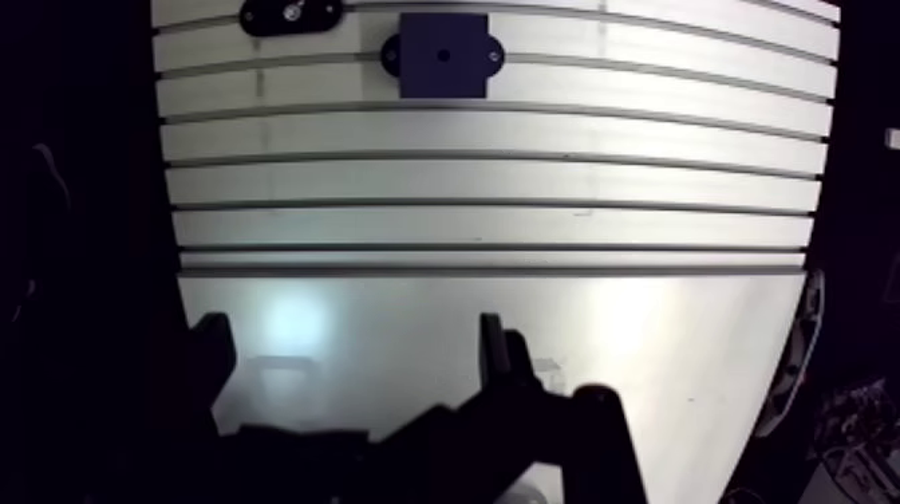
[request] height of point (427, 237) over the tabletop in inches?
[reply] 0.0
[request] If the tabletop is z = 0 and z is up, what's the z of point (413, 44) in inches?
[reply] 2.9
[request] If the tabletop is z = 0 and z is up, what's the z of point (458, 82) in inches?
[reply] 2.9
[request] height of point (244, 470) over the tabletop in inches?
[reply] 17.6
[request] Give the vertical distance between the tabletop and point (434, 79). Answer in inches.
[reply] 2.9
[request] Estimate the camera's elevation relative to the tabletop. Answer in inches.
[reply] 20.2
